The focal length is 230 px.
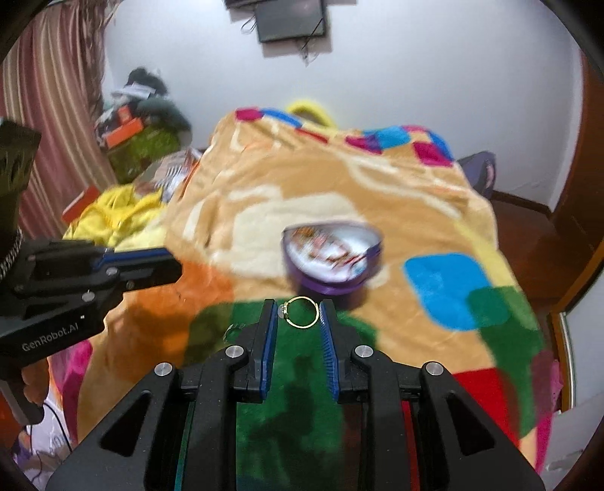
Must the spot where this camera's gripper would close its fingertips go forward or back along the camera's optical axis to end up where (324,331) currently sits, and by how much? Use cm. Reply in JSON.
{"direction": "back", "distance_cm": 3.1}

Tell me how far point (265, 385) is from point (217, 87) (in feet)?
5.61

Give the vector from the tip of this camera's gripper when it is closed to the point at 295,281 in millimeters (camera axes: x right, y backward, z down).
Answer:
(0, -72, -9)

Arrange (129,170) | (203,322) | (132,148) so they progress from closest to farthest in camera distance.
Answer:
1. (203,322)
2. (132,148)
3. (129,170)

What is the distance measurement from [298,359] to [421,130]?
738 mm

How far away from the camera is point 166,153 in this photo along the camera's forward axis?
1.47 metres

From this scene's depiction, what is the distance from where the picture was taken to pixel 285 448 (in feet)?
0.36

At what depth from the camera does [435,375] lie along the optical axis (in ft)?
0.19

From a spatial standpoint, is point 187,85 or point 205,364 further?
point 187,85

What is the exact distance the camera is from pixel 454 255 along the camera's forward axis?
0.729 feet

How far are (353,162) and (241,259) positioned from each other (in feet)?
0.85

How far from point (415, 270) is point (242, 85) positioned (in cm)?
152.9

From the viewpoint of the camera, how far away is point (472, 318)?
0.16 m

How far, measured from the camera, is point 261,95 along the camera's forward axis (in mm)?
1233

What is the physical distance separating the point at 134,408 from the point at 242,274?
0.625 feet

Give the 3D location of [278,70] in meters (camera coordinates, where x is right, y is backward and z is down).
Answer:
(-0.095, -1.091, -1.077)

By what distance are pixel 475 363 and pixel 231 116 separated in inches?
31.92

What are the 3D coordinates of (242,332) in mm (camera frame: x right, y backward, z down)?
(-22, -92, 34)

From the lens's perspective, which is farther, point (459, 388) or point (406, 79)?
point (406, 79)

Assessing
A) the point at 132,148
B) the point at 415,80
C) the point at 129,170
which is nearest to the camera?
the point at 415,80

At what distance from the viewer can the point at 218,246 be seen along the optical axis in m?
0.28

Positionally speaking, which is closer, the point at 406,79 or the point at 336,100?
the point at 406,79

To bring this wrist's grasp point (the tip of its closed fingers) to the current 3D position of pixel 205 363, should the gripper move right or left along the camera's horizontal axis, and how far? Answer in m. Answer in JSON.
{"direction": "left", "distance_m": 0.031}

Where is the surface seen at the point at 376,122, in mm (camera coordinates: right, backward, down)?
(495, -1185, -760)

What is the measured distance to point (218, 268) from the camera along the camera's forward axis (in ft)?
0.78

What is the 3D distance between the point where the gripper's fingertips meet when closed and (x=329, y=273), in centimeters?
6.6

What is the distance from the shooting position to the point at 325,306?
0.11 meters
